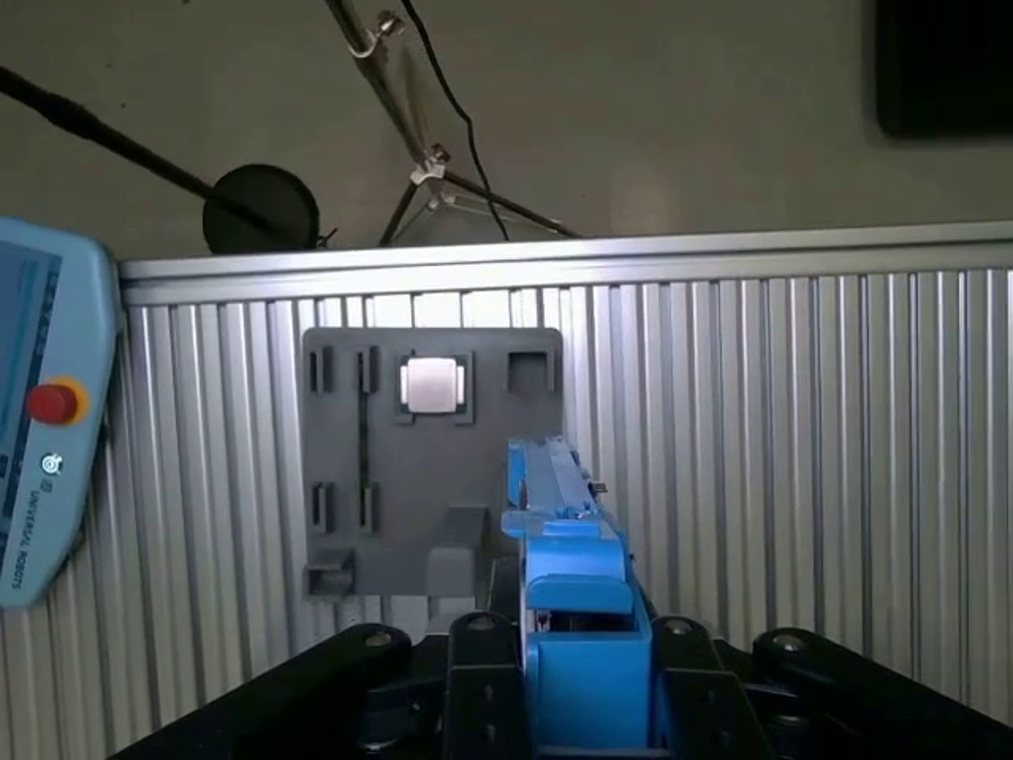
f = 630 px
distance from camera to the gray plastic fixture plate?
roughly 0.498m

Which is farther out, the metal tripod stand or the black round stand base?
the black round stand base

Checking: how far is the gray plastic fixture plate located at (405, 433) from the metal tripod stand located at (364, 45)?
roughly 0.368m

